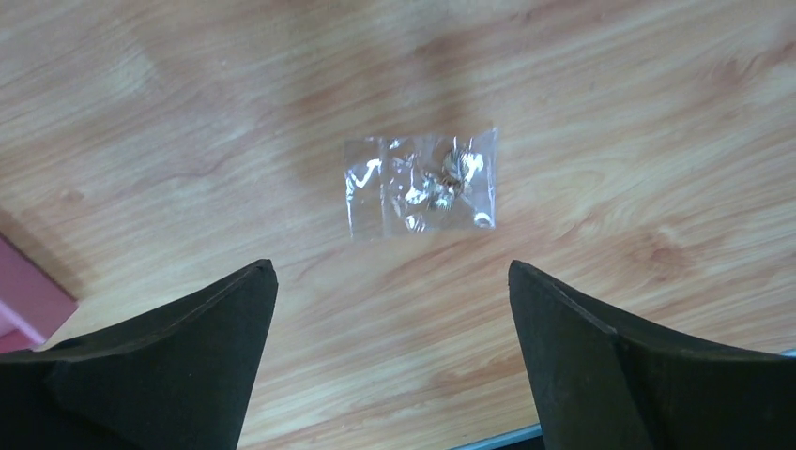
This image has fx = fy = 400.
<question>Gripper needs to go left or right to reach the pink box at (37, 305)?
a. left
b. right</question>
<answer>a</answer>
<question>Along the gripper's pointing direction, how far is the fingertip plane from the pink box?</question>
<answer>6 millimetres</answer>
